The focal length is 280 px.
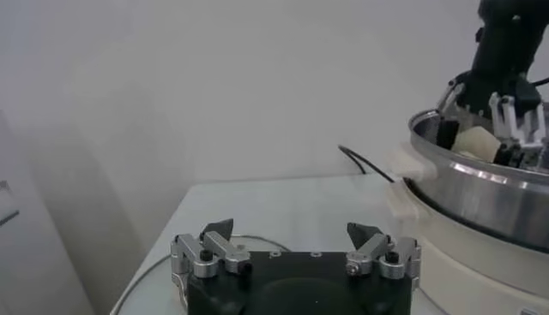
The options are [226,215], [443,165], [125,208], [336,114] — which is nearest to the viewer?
[443,165]

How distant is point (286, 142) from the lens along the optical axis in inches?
27.70

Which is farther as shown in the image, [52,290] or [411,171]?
[52,290]

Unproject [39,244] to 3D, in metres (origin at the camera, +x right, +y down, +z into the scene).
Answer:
(-0.518, 0.188, 0.612)

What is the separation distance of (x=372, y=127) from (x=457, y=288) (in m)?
0.42

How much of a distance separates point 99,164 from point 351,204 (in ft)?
2.10

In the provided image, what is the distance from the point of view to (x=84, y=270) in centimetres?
87.1

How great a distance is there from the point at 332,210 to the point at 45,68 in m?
0.72

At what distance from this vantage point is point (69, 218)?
2.609 ft

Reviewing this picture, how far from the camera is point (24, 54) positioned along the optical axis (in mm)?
629

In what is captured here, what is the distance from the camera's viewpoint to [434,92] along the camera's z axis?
64.7 centimetres

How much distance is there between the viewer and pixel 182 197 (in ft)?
2.51

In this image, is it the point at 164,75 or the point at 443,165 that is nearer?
the point at 443,165

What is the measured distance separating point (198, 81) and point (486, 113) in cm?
55.0

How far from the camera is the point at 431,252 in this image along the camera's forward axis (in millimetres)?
359

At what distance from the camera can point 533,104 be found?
10.57 inches

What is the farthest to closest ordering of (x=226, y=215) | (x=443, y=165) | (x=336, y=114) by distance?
(x=336, y=114), (x=226, y=215), (x=443, y=165)

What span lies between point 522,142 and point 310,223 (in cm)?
36.7

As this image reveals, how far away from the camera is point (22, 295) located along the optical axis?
0.57 meters

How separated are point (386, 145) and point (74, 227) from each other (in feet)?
2.94

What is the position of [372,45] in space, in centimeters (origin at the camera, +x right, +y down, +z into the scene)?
(21.0, -24.5, 60.9)

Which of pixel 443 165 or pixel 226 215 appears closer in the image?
pixel 443 165

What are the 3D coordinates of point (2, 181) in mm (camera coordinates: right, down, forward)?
(-528, 45, 540)
